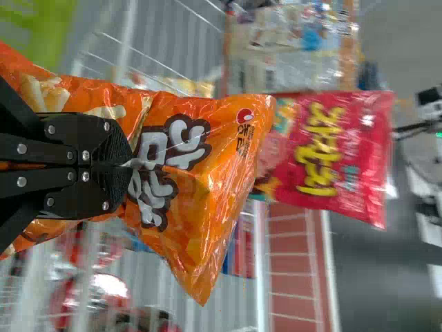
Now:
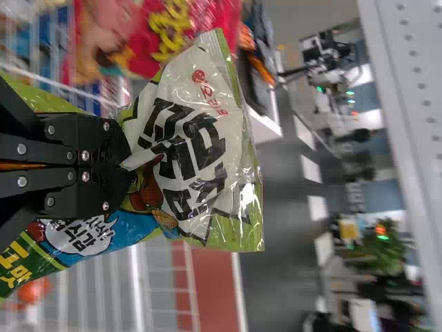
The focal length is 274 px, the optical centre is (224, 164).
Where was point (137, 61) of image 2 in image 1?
[281, 189]
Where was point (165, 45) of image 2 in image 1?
[311, 179]
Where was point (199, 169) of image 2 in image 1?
out of view
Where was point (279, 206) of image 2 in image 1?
[389, 274]
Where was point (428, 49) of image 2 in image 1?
out of view
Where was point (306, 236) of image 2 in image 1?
[428, 319]
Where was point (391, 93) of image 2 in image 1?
out of view
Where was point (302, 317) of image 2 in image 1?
out of view
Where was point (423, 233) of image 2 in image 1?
out of view
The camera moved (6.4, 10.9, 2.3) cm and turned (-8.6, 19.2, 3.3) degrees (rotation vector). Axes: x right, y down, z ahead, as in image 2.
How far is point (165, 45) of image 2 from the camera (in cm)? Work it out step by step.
In image 1: (311, 179)
Lens distortion: small
Corrected for the turn = (311, 179) rotated by (8.6, -19.2, -3.3) degrees = (216, 135)
Disparity in y = 135 - 45 = 90 px
Pixels from centre = 135 - 164 = -29 px
Depth = (focal length * move down - pixels from centre * move ahead) / disparity = (274 * 10.9 - (-29) * 2.3) / 90 = (2986.6 - (-66.7)) / 90 = 3053.3 / 90 = 33.9 cm
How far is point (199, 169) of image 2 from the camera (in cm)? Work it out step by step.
In image 1: out of view, so can't triangulate
Depth by eye ~ 16.3 cm
